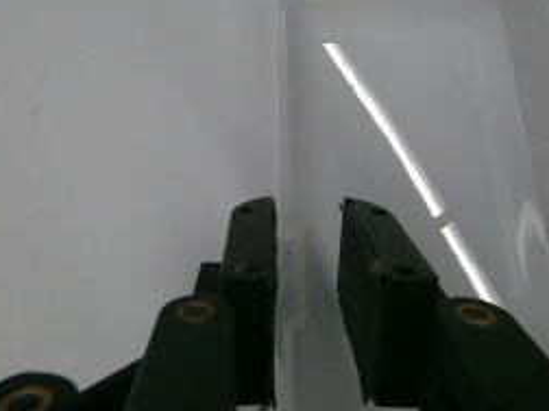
1. Is the spot at 221,11 nearer the camera than the spot at 517,403 is?
No
2. Judging from the image, how far is the spot at 295,325 from the spot at 11,192?
Approximately 86 millimeters.
3. Depth of the spot at 332,1 from the viewer?
About 145 millimeters.
4. what is distance of the spot at 358,55 to the camera
Depth: 141 millimeters.
5. Depth check: is the spot at 11,192 in front of the spot at 295,325 from the camera's point of view?
No
